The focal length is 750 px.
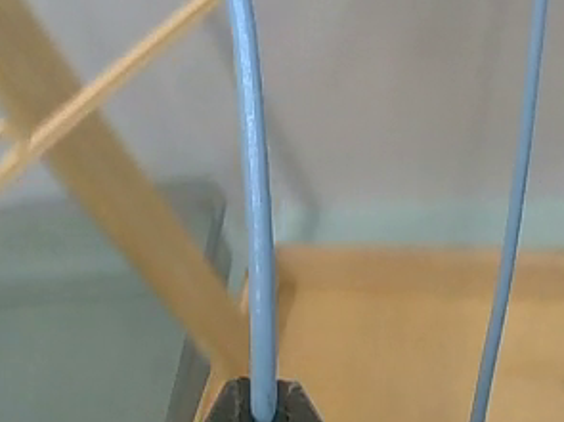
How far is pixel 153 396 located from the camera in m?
0.69

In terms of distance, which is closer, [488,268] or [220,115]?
[488,268]

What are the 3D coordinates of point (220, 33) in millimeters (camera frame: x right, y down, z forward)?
(-48, -138, 611)

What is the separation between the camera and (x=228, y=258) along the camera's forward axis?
688mm

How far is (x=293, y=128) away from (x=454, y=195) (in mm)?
163

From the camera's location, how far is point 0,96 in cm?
39.2

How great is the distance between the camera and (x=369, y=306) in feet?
2.20

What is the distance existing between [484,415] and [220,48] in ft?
1.17

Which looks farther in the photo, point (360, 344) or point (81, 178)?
point (360, 344)

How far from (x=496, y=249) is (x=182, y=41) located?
0.30m

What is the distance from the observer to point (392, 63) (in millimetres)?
603

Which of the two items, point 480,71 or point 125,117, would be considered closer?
point 480,71

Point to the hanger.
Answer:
(125, 65)

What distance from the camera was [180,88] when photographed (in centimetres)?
66.9

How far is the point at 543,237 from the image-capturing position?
0.66 meters

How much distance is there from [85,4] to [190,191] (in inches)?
7.76

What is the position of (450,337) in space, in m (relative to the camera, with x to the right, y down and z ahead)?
(0.141, 0.106, 0.621)

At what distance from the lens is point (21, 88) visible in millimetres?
401
